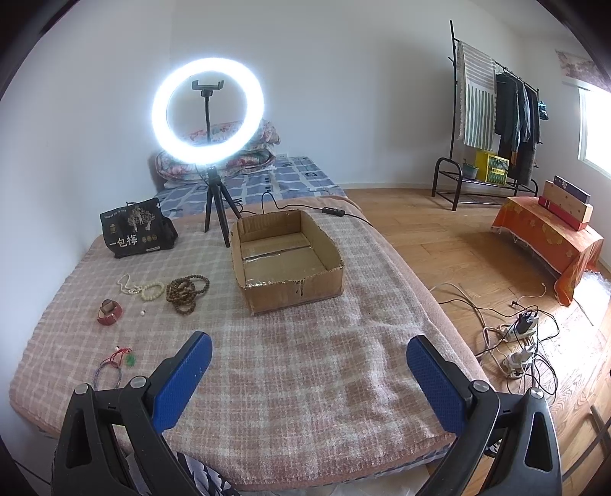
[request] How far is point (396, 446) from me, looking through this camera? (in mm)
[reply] 188 millimeters
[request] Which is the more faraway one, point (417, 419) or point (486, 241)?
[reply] point (486, 241)
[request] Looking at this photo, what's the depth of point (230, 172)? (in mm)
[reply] 1246 millimeters
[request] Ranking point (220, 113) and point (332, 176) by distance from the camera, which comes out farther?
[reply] point (332, 176)
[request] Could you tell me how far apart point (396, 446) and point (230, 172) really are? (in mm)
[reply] 1403 millimeters
